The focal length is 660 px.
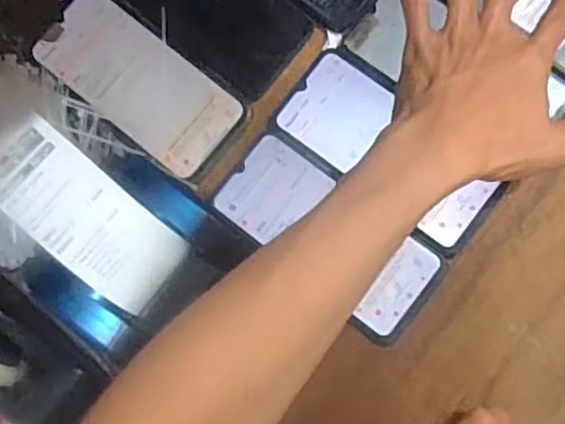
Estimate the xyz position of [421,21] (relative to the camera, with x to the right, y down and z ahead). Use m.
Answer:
(0.085, -0.118, 0.420)

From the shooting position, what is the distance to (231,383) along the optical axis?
0.898 feet

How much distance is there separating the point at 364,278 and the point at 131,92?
0.244 m

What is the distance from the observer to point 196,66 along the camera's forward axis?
48.9 cm

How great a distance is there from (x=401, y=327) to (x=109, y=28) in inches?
12.04

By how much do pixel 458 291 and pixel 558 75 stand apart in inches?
6.79

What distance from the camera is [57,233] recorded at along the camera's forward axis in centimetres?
37.3

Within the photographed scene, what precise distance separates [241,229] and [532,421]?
0.771 ft

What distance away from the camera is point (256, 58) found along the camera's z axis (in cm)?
49.5

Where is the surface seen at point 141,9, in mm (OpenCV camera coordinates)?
(-106, -152, 492)

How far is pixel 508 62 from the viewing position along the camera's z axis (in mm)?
399

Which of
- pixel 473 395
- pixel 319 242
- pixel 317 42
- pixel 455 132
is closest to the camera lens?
pixel 319 242

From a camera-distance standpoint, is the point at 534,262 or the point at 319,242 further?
the point at 534,262

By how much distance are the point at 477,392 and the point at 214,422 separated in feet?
0.818

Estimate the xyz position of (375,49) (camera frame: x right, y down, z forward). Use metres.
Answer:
(0.066, -0.118, 0.490)

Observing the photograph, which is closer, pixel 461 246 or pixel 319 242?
pixel 319 242

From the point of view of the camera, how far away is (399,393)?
1.498 ft

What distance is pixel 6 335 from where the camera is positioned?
40.2 cm

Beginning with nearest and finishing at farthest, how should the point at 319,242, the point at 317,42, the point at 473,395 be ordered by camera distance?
the point at 319,242
the point at 473,395
the point at 317,42

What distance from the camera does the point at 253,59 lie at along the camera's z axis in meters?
0.495

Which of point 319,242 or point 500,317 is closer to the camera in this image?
point 319,242

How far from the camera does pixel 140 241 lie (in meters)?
0.383

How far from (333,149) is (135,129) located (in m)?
0.145
